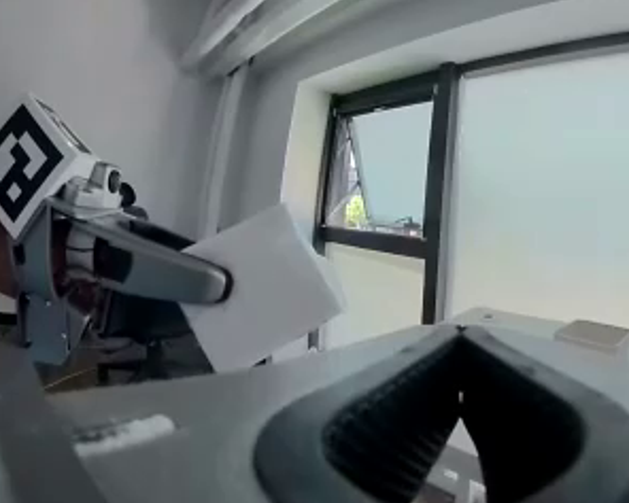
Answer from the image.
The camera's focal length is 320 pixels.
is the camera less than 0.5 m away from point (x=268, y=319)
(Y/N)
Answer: Y
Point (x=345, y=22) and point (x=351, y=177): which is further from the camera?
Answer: Point (x=351, y=177)
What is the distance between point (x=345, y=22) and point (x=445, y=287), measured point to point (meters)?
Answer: Approx. 1.43 m
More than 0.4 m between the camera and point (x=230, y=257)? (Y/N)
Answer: N
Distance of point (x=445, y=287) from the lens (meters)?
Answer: Approx. 1.36 m
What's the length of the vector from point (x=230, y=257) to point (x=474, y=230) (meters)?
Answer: Approx. 1.26 m
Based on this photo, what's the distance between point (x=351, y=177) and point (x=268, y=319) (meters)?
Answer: Approx. 1.84 m
